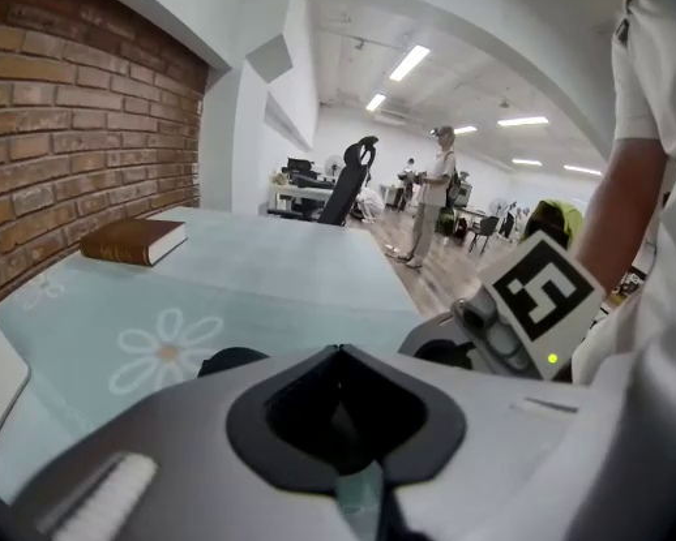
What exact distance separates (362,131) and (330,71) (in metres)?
1.900

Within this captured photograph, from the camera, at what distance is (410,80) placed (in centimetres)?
261.3

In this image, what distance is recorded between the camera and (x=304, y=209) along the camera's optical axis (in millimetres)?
2224

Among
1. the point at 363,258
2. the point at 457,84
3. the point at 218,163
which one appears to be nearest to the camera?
the point at 363,258

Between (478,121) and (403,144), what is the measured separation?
6.538 feet

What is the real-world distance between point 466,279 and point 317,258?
2.474 metres

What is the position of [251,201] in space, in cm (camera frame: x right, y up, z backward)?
(-55.1, 43.3, -113.1)

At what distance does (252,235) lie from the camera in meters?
0.521

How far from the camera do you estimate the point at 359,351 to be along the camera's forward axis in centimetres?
10.3

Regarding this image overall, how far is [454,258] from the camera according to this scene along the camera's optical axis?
9.375ft

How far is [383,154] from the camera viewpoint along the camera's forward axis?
15.380ft

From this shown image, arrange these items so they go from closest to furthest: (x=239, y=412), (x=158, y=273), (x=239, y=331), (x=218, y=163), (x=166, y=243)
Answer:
(x=239, y=412), (x=239, y=331), (x=158, y=273), (x=166, y=243), (x=218, y=163)

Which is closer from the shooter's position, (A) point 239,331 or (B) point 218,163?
(A) point 239,331

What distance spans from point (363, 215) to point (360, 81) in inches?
115.88

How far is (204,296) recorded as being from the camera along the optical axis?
27.6 centimetres

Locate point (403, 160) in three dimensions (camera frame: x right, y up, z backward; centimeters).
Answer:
(183.4, 297.7, -475.8)

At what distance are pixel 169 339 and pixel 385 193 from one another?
558.5 cm

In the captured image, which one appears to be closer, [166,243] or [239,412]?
[239,412]

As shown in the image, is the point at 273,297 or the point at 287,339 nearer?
the point at 287,339

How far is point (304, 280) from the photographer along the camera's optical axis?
0.373 m

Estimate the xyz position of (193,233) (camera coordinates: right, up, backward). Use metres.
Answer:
(-0.398, 0.094, -0.461)

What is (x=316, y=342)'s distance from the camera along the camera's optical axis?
251 mm

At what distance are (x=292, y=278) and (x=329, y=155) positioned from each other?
526.7cm
